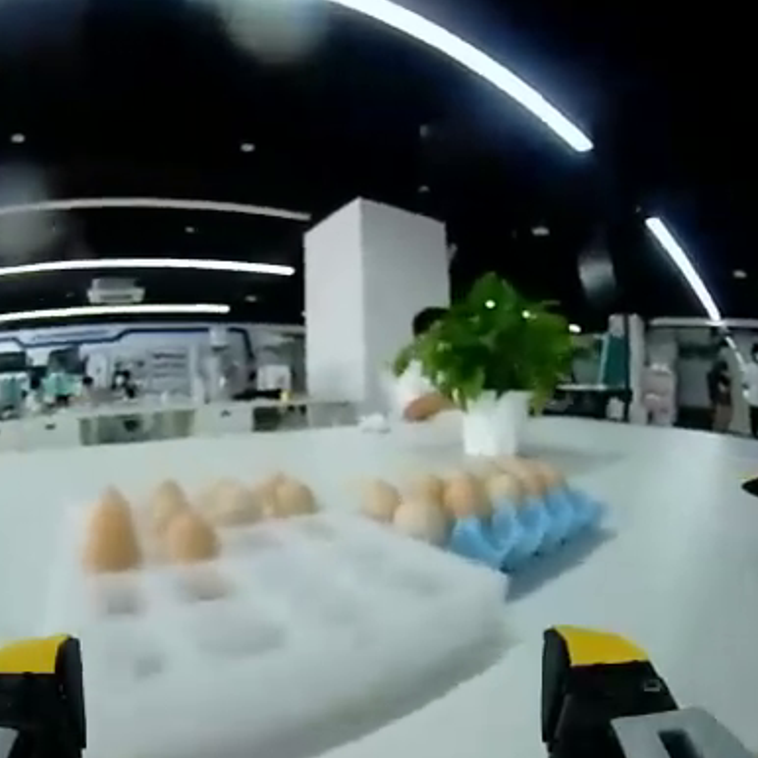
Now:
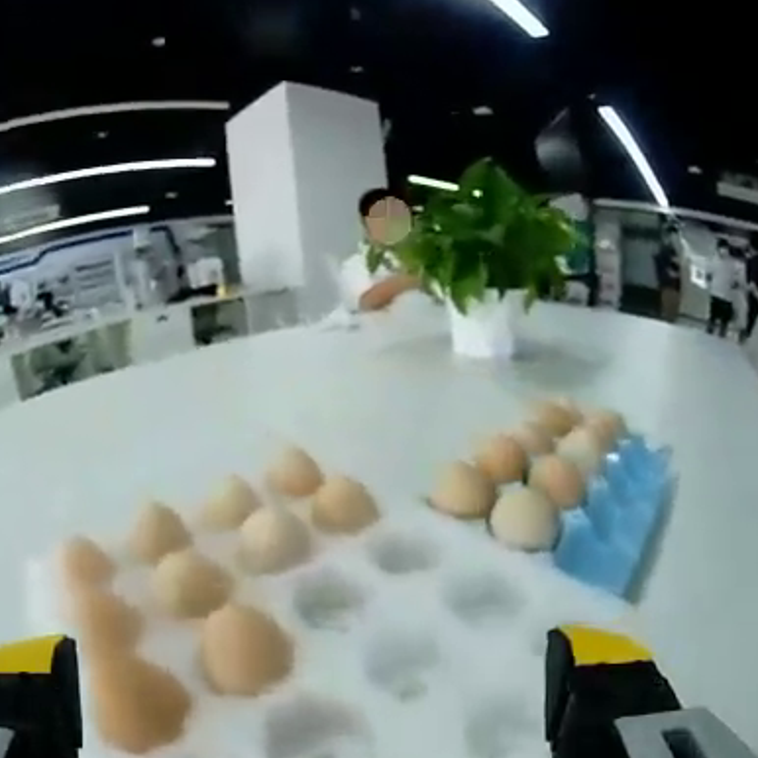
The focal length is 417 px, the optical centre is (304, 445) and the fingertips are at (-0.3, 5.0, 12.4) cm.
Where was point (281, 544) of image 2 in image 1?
[240, 511]
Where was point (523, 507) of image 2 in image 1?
[422, 511]
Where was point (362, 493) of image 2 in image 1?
[307, 494]
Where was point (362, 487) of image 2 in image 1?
[309, 492]
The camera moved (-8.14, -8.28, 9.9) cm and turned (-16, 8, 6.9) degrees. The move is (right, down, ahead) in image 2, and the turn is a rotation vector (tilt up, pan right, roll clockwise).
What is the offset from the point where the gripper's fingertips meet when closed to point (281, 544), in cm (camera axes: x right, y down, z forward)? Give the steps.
Match in image 1: (240, 511)
Lens distortion: small
With the camera's turn undone = (240, 511) rotated by (16, -8, -6.9) degrees = (181, 405)
Disparity in y = 405 - 544 = -139 px
Pixels from centre = 405 - 445 = -40 px
Depth = (focal length × move down - pixels from centre × move ahead) / disparity = (417 × (-8.28) - (-40) × 9.9) / (-139) = (-3452.76 - (-396)) / (-139) = -3056.76 / (-139) = 22.0 cm
Right of the camera = (x - centre x) × depth / focal length = (281 - 304) × 22.0 / 417 = -1.2 cm
Down from the camera = (y - centre y) × depth / focal length = (544 - 445) × 22.0 / 417 = 5.2 cm
Offset = (right, down, depth) - fingertips = (-1.2, 5.2, 22.0) - (-0.3, 5.0, 12.4) = (-0.9, 0.2, 9.6) cm
If I closed now, would that point be between the fingertips? no
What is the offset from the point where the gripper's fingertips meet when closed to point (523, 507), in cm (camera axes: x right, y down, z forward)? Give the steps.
Match in image 1: (422, 511)
Lens distortion: too large to triangulate
Depth ≈ 21.2 cm
Right of the camera ≈ 12.4 cm
Down from the camera ≈ 3.6 cm
Offset = (right, down, depth) - fingertips = (12.4, 3.6, 21.2) - (-0.3, 5.0, 12.4) = (12.7, -1.4, 8.8) cm
If I closed now, would that point be between the fingertips? no
